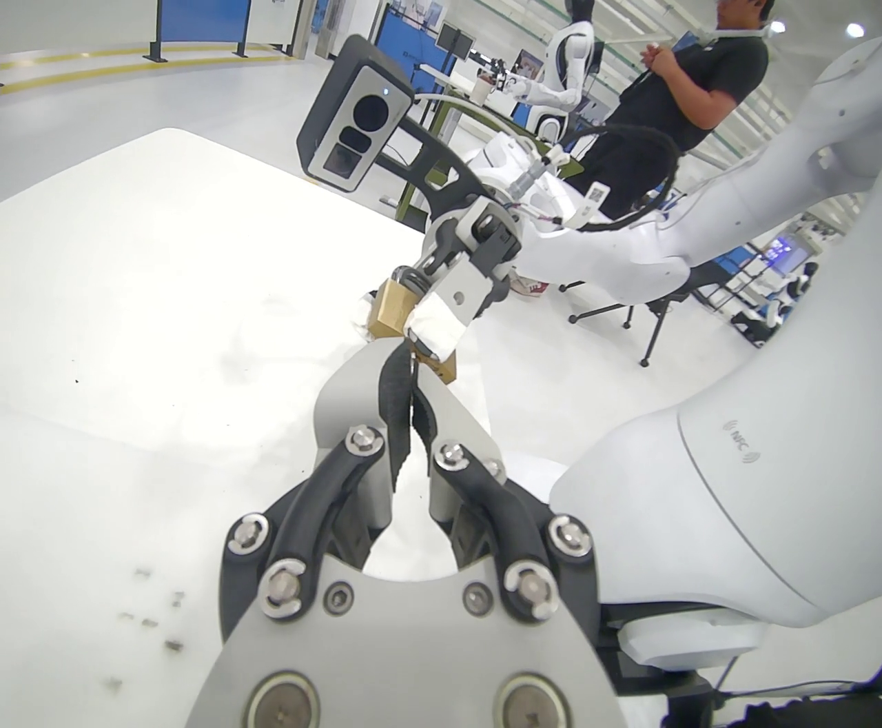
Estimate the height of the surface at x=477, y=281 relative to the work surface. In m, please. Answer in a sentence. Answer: Its height is 0.211m.
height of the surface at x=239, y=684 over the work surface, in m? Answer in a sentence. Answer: It's 0.199m up.
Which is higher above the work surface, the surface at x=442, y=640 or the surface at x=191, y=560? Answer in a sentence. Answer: It's the surface at x=442, y=640.
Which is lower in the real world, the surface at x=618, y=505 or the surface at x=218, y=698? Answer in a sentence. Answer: The surface at x=618, y=505 is lower.
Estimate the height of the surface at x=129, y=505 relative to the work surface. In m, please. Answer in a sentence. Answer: It's 0.000m up.
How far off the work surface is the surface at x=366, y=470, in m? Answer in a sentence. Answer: Its height is 0.196m.
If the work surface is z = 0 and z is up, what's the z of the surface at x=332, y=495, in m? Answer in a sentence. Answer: It's 0.196m up.
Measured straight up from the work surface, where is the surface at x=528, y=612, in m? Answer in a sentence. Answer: It's 0.218m up.
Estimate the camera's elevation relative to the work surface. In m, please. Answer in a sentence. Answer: It's 0.271m up.
